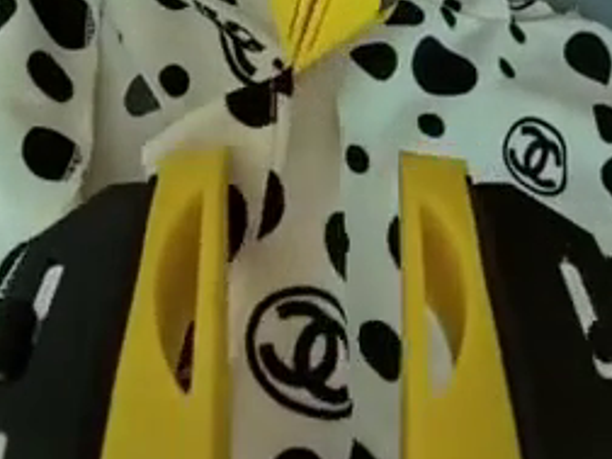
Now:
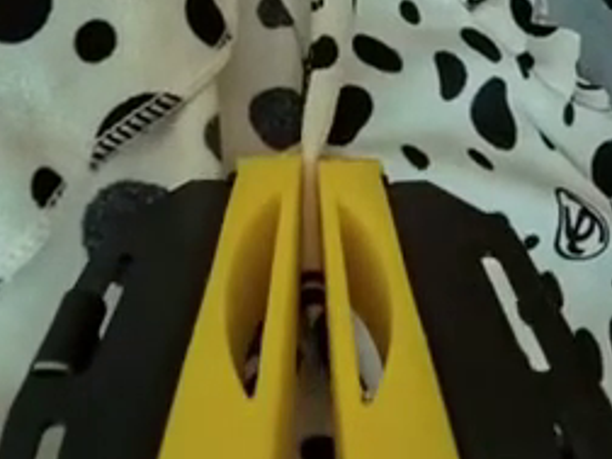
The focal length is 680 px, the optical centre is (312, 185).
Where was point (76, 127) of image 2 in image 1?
out of view
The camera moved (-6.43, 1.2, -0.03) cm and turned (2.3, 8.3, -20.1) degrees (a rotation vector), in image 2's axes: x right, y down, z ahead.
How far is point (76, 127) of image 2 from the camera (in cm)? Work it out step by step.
In image 1: out of view, so can't triangulate
Depth ≈ 15.0 cm
